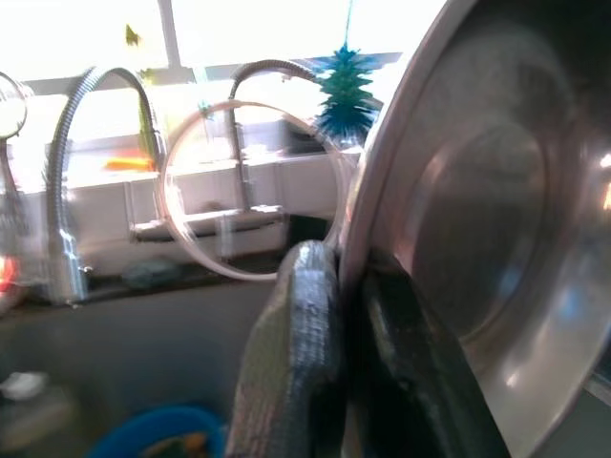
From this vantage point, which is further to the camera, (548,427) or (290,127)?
(290,127)

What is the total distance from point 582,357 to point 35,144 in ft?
1.905

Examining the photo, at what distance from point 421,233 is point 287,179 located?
401 mm

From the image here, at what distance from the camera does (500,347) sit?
6.78 inches

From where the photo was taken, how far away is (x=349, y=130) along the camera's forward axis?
34.3cm

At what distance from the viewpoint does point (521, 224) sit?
0.163 meters

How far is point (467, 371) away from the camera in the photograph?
0.061 m

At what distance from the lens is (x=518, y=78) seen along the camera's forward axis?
5.03 inches

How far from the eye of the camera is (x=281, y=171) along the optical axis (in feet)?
1.674

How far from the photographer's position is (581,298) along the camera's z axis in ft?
0.573

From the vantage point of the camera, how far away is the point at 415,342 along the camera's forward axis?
0.204ft

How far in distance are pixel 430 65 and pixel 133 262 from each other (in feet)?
1.678

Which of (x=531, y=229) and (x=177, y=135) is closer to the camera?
(x=531, y=229)

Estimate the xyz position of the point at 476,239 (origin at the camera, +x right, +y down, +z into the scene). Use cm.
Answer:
(6.6, 0.5, 14.8)

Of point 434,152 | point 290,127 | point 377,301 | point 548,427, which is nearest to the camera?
point 377,301

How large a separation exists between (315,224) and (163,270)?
0.686ft

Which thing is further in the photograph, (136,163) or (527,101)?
(136,163)

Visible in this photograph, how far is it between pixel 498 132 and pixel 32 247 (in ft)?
1.795

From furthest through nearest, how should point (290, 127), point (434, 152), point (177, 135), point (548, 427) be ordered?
point (290, 127) → point (177, 135) → point (548, 427) → point (434, 152)

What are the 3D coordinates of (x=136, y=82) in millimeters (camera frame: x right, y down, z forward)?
(-192, -162, 423)

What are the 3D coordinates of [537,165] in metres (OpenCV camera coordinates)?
(0.094, -0.025, 0.154)

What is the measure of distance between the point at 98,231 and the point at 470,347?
18.80 inches

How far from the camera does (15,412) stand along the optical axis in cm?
42.2
